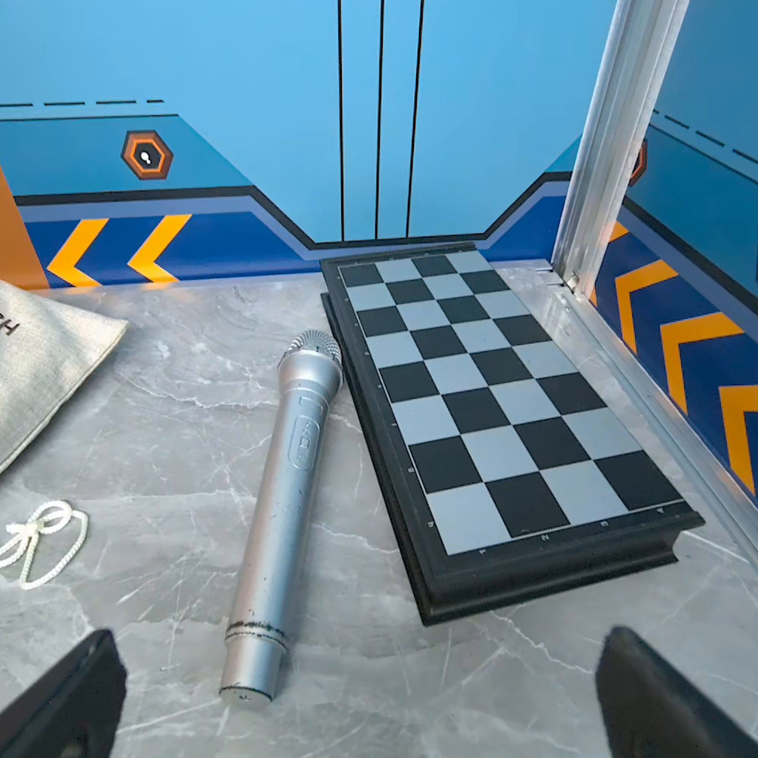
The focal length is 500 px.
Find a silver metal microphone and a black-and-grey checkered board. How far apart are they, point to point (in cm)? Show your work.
Silver metal microphone: at (258, 643), depth ≈ 23.6 cm
Black-and-grey checkered board: at (530, 460), depth ≈ 30.1 cm
Difference in the image plane ≈ 16.6 cm
Depth difference = 30.1 - 23.6 = 6.5 cm
Straight-line distance = √(difference in the image plane² + depth difference²) = √(16.6² + 6.5²) = 17.8 cm
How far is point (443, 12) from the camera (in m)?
0.440
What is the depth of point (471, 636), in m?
0.264
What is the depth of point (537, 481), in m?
0.290
